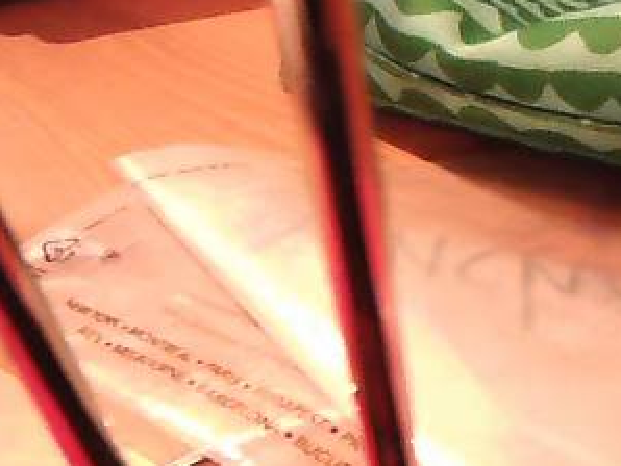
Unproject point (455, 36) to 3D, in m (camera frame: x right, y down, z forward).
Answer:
(0.035, -0.047, 0.231)

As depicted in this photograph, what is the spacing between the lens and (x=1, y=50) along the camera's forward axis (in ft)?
1.242

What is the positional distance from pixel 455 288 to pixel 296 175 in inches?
2.72

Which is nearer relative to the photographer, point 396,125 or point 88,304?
point 88,304

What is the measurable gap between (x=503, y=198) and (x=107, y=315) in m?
0.104

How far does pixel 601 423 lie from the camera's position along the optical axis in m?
0.178

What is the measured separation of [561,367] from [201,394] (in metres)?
0.079

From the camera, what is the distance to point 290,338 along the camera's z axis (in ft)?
0.709

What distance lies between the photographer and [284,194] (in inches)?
10.39

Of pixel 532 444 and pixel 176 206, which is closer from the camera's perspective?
pixel 532 444

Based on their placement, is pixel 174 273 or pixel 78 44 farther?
pixel 78 44

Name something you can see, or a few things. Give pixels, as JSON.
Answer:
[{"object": "clear plastic bag", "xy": [607, 392]}]

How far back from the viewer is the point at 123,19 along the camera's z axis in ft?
1.251

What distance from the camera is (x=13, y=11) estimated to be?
0.407 meters

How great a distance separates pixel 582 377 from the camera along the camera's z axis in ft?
0.619

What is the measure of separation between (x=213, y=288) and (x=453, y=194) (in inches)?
2.65

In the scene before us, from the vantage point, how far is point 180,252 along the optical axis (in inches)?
9.93

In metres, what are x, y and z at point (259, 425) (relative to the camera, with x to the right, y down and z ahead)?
(-0.011, 0.040, 0.197)
